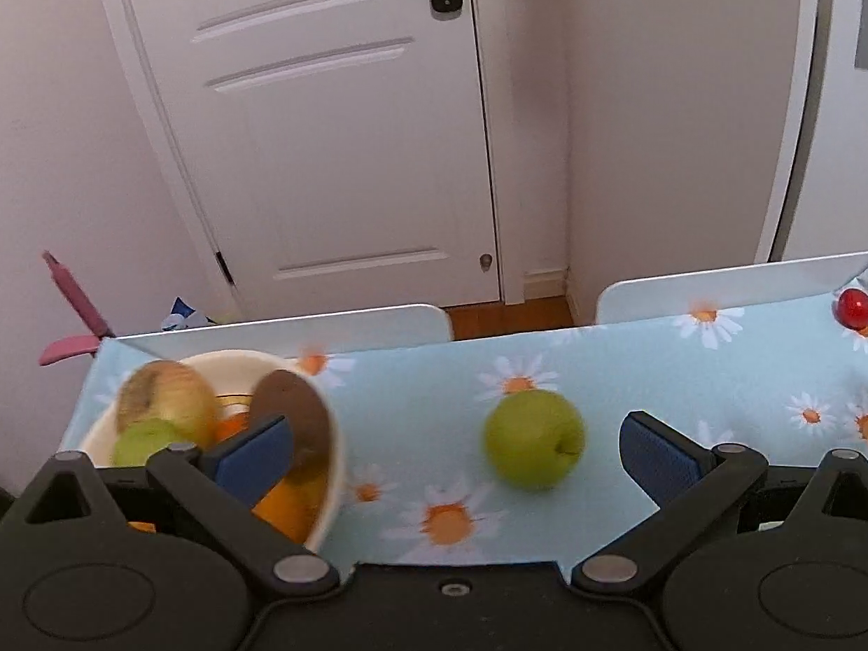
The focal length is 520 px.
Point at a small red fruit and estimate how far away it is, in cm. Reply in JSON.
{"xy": [855, 307], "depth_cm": 31.7}
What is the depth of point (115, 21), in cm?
87.2
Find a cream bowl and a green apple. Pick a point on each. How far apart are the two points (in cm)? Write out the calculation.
Cream bowl: pixel (334, 488), depth ≈ 25.1 cm
Green apple: pixel (533, 439), depth ≈ 25.3 cm
Offset in the image plane ≈ 10.5 cm
Depth offset = 25.3 − 25.1 = 0.2 cm
Straight-line distance = √(offset in the image plane² + depth offset²) = √(10.5² + 0.2²) = 10.5 cm
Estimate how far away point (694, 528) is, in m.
0.07
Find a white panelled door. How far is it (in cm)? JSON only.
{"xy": [323, 96], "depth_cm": 107.6}
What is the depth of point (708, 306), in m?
0.36
